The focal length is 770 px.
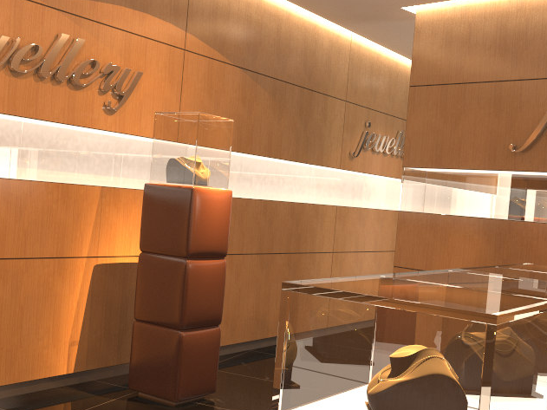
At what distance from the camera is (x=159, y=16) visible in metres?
5.88

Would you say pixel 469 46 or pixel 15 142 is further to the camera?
pixel 469 46

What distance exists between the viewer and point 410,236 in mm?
7098

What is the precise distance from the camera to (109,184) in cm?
557

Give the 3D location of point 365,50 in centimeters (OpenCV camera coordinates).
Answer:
(103, -174, 880)

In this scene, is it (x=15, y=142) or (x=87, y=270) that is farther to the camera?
(x=87, y=270)

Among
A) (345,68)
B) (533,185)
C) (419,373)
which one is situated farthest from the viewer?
(345,68)

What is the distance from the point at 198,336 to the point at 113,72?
1975 millimetres

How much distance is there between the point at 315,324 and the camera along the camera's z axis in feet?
6.91

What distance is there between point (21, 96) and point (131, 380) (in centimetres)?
209

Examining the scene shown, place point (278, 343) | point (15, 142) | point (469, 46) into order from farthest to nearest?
point (469, 46) → point (15, 142) → point (278, 343)

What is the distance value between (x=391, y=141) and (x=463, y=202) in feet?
9.45

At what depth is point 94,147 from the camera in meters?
5.41

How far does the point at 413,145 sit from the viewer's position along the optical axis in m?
7.12

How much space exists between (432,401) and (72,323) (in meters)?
3.90

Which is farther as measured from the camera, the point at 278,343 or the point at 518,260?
the point at 518,260

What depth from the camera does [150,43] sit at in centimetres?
582

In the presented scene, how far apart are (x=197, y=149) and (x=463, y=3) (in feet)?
10.1

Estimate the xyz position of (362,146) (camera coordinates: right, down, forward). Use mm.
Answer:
(1008, -669, 8832)

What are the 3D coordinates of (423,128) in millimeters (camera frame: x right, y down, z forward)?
(1349, -688, 7067)

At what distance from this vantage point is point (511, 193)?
6462 mm

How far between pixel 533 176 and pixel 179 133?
2.96 m

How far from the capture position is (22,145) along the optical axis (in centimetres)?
488
